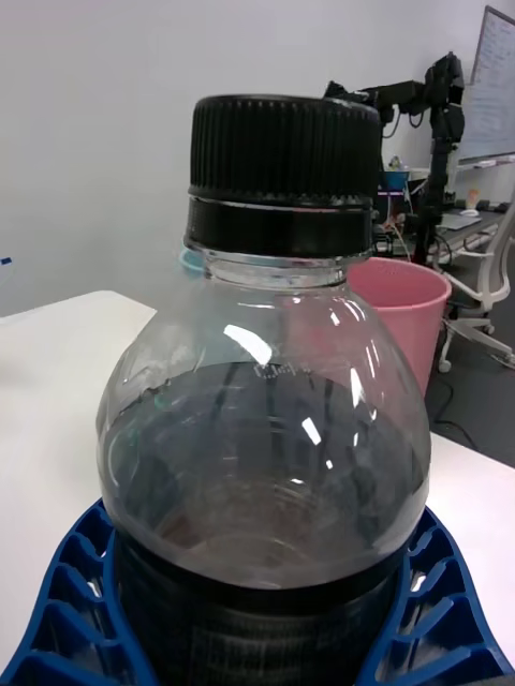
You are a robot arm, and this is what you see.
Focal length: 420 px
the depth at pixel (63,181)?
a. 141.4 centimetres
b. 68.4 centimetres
a. 141.4 centimetres
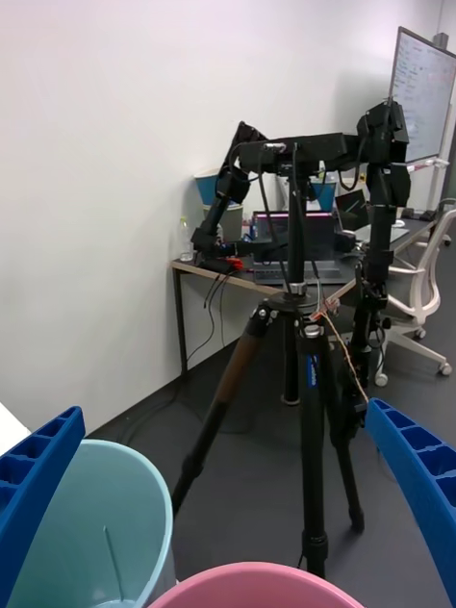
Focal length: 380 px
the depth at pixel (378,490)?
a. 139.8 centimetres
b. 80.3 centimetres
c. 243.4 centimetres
a. 139.8 centimetres
